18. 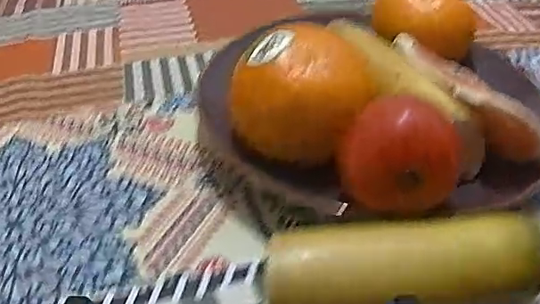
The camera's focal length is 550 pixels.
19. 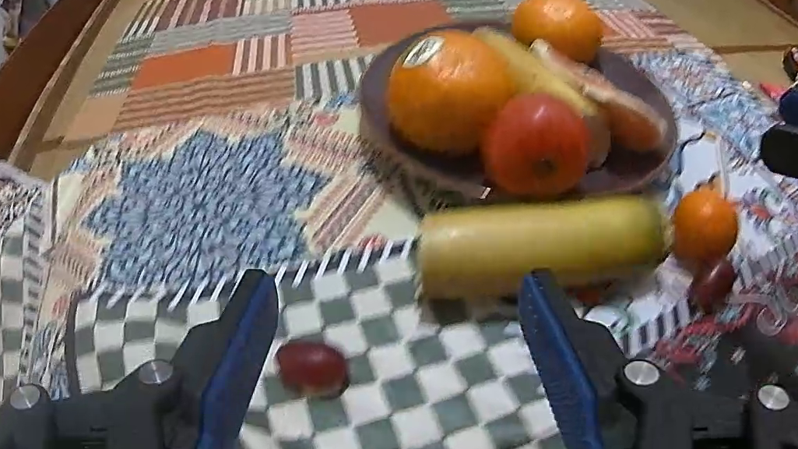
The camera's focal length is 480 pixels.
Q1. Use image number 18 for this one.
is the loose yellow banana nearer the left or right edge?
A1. Right.

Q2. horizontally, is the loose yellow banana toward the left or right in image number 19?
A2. Right.

